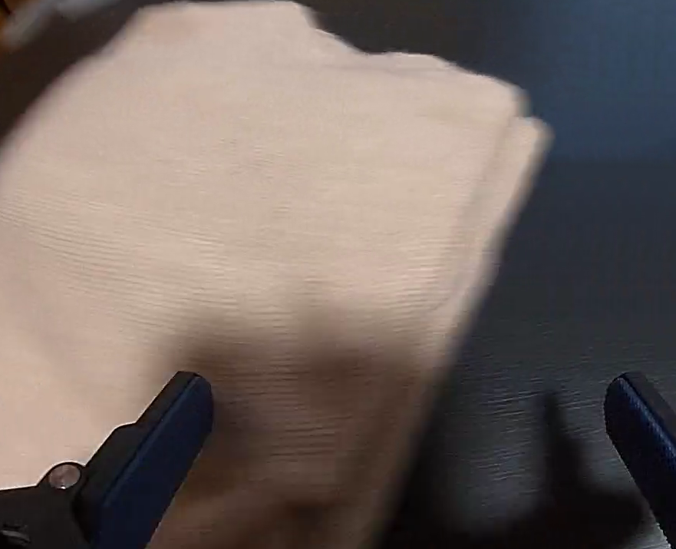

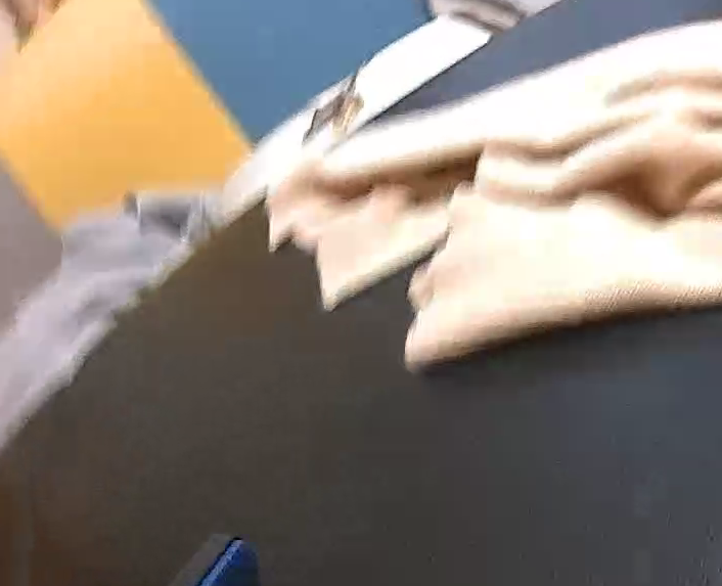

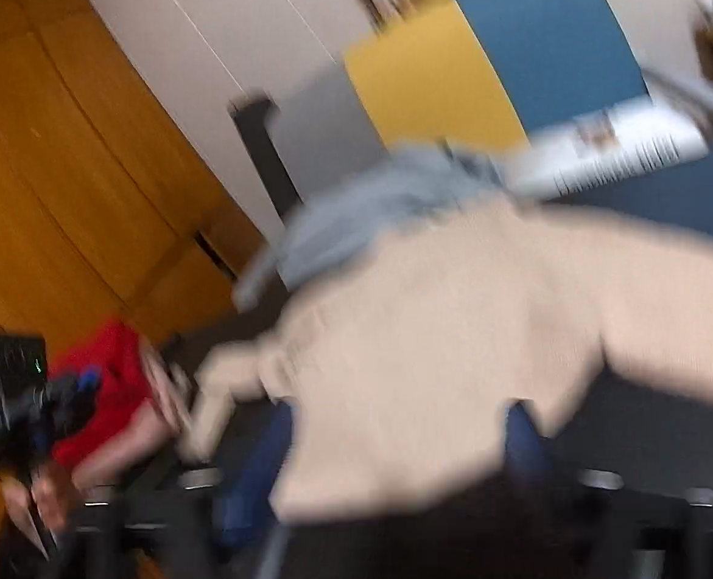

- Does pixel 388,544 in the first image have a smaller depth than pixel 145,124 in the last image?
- Yes.
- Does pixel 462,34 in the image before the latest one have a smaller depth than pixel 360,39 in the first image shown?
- No.
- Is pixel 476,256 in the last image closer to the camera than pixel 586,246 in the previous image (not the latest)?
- No.
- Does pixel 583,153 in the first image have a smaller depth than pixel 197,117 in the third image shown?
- Yes.
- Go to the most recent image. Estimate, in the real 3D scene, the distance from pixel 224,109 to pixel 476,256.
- About 141.4 centimeters.
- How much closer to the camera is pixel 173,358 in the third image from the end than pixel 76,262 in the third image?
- 86.1 centimeters.
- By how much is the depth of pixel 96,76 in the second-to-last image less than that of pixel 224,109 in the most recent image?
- 39.3 centimeters.
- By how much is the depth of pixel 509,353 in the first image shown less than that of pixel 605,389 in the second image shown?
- 7.4 centimeters.
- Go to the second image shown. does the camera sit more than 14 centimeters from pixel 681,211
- Yes.
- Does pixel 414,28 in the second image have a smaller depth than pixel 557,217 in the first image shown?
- No.
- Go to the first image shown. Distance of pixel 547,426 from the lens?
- About 13.6 centimeters.
